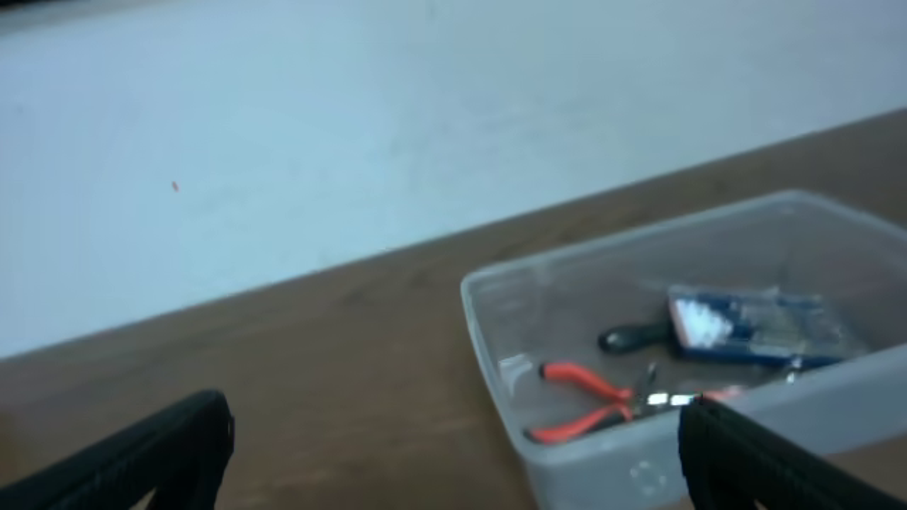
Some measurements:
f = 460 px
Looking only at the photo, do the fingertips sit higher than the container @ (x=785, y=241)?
No.

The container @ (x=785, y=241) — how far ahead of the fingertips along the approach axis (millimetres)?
Around 299mm to go.

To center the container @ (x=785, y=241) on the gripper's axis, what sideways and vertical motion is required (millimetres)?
Go 292mm right and 94mm down.

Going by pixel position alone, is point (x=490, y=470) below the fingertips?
Yes.

